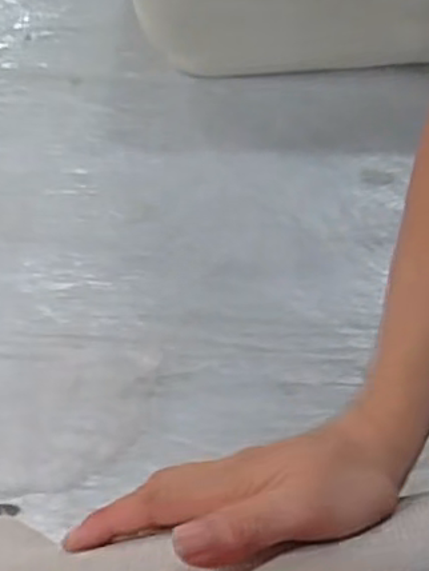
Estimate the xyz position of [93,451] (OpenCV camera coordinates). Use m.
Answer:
(-0.128, 0.177, 0.870)

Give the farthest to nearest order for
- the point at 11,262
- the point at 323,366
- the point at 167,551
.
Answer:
the point at 11,262 → the point at 323,366 → the point at 167,551

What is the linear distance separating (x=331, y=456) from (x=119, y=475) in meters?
0.50

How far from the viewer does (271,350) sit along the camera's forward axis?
88.0cm

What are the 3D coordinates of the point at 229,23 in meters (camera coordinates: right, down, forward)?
(0.017, -0.305, 0.875)

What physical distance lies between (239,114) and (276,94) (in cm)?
5.6

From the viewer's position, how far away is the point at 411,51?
929 mm

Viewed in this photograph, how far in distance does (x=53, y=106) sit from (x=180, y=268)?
315mm

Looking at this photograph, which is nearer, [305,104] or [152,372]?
[152,372]

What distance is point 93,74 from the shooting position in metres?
1.07

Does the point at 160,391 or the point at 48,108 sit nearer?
the point at 160,391

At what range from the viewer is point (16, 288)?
0.96 m

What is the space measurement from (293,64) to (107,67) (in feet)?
0.89

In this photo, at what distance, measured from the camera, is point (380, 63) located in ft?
3.16

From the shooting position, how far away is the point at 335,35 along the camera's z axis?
0.90 m

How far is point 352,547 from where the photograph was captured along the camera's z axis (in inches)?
14.96

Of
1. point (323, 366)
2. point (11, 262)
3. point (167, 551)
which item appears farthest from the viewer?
point (11, 262)

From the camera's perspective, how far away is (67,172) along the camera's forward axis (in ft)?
3.34

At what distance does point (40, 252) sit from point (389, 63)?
19.81 inches

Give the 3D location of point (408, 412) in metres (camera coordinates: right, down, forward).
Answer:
(0.103, 0.067, 0.412)

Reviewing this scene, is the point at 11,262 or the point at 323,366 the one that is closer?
the point at 323,366

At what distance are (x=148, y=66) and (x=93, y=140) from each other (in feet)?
0.43

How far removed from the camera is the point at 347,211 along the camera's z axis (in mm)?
931
